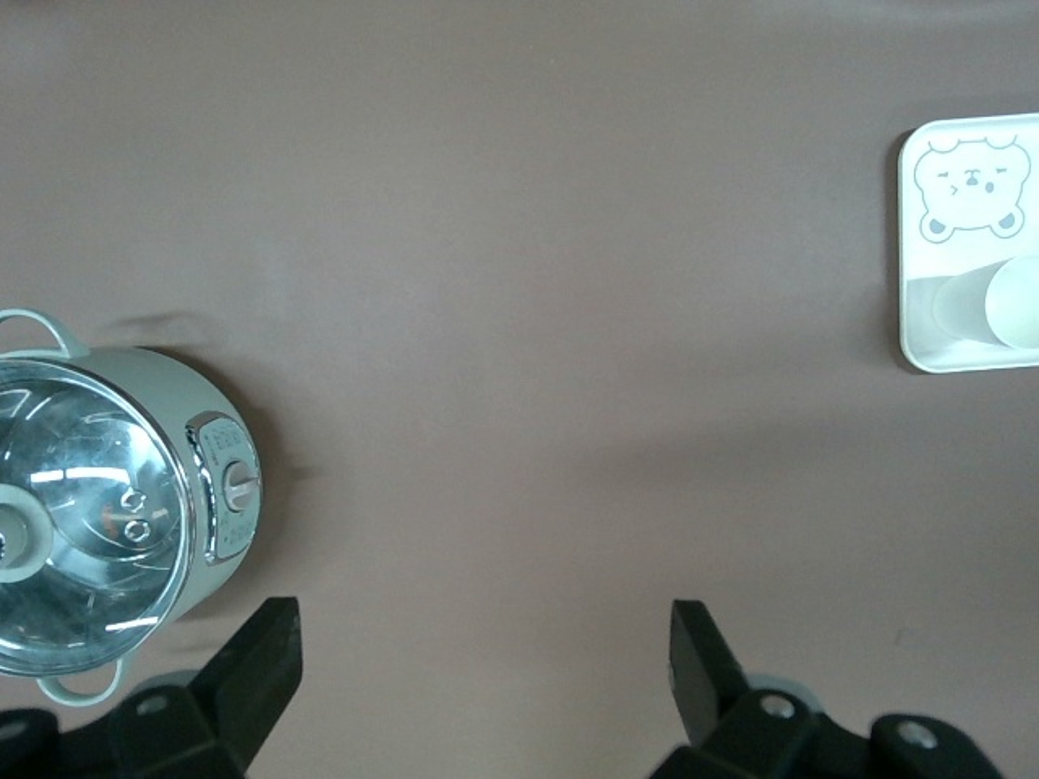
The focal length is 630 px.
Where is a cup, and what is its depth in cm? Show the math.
Pixel: (1015, 305)
Endpoints: (985, 268), (985, 341)
Span in the image = 341 - 268 = 73 px
Actual span: about 6.1 cm
Depth = focal length * actual span / span in the image = 630 * 6.1 / 73 = 52.6 cm
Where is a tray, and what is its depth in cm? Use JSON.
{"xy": [913, 244], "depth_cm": 56.4}
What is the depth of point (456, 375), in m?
0.58
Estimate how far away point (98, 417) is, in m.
0.52
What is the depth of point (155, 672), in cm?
61.5
